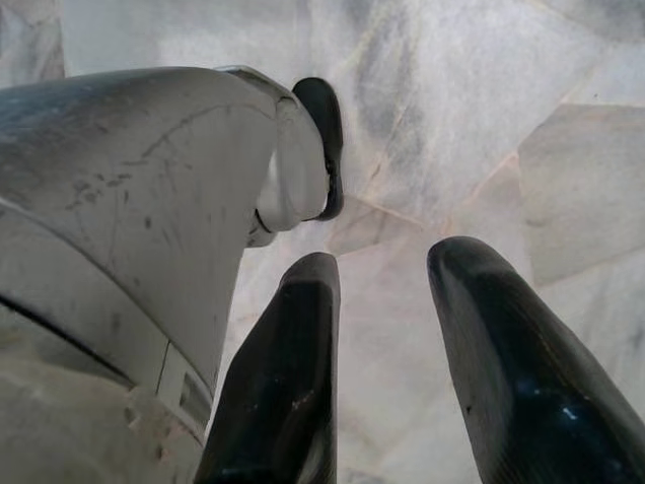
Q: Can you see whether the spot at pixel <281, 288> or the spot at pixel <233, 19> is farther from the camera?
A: spot at pixel <233, 19>
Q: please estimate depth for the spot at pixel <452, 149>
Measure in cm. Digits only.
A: 58.7
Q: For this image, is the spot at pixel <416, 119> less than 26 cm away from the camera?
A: No
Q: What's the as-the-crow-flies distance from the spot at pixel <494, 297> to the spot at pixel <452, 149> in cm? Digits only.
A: 56.1
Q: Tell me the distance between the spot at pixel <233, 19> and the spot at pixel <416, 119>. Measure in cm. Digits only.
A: 28.4
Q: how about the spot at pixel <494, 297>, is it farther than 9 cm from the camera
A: No
